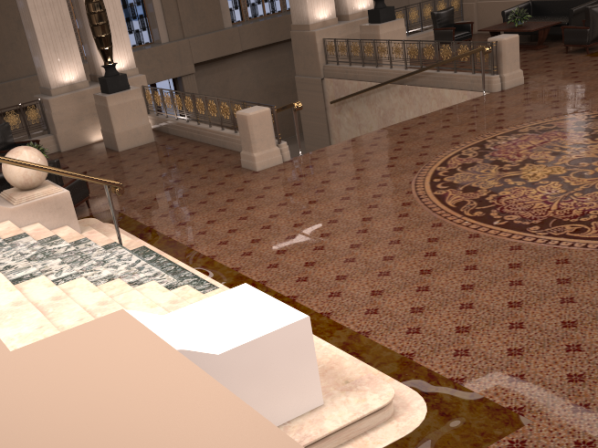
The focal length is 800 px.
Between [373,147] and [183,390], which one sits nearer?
[183,390]

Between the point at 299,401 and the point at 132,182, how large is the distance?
7643 mm

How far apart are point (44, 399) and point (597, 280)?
15.2 feet

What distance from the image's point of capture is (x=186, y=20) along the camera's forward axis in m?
23.5

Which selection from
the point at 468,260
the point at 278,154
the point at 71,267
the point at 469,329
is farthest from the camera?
the point at 278,154

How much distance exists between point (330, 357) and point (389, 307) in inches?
45.5

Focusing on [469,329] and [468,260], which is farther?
[468,260]

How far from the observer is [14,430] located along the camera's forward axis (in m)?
3.96

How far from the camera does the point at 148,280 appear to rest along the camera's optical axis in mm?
7062

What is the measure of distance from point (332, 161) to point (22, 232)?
4790 mm

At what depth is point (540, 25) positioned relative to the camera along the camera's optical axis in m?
16.9

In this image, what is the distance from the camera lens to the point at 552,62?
50.7 ft

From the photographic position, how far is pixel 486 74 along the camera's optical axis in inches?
556

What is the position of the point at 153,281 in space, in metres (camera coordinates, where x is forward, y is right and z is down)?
(7.02, -1.28, 0.50)

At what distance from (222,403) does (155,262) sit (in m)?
4.61

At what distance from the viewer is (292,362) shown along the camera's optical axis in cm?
506

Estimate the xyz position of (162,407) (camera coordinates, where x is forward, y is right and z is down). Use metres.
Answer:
(3.95, -0.69, 0.92)

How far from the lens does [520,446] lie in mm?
4782

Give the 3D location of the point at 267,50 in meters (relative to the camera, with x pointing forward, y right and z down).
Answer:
(25.44, -0.96, -5.22)

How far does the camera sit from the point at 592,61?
589 inches

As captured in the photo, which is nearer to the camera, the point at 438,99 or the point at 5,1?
the point at 438,99

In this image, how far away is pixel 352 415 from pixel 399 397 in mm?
525

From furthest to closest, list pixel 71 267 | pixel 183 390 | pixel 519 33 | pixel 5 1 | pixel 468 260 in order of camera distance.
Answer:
pixel 5 1 > pixel 519 33 > pixel 468 260 > pixel 71 267 > pixel 183 390
